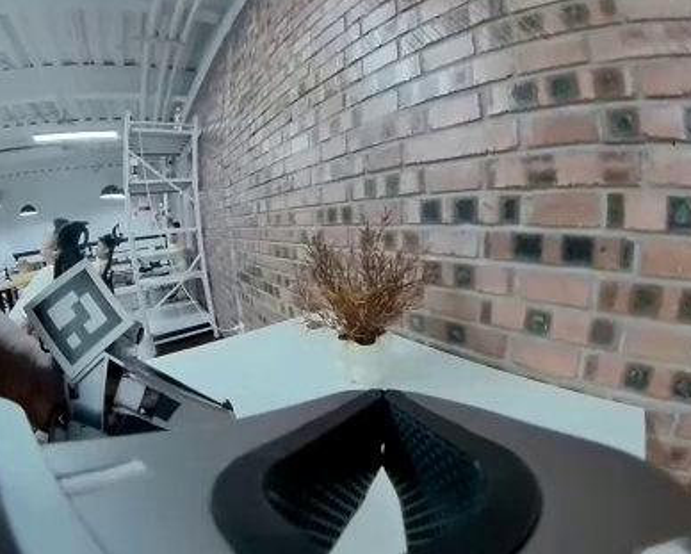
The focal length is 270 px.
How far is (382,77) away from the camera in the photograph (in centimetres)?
51.2

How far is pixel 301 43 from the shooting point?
72.9cm

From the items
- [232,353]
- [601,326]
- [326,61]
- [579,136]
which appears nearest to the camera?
[579,136]

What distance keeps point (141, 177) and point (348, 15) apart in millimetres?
2107

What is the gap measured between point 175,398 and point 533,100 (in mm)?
558

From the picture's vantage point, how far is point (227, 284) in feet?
5.936

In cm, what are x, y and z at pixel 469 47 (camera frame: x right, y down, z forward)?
(20.4, -40.6, 34.7)

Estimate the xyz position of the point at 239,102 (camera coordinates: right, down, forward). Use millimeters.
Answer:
(-569, -879, 1209)

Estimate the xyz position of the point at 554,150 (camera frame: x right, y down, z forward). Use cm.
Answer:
(29.8, -18.4, 29.3)

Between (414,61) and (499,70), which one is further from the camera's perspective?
(414,61)

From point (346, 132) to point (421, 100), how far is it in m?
0.236

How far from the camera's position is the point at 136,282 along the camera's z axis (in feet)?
6.219

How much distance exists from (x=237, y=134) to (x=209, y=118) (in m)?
0.800

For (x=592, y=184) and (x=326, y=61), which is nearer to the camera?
(x=592, y=184)

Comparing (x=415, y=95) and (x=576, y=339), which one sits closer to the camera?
(x=576, y=339)

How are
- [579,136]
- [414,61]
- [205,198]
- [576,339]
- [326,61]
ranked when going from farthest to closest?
[205,198] > [326,61] > [414,61] > [576,339] > [579,136]

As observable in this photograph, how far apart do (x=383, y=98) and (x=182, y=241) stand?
2930mm

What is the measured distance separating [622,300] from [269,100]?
3.999ft

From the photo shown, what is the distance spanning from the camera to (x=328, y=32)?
24.38 inches

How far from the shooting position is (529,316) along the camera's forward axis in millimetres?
373

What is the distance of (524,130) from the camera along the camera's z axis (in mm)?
321

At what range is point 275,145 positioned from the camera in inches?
37.42

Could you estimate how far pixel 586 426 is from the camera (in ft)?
0.833
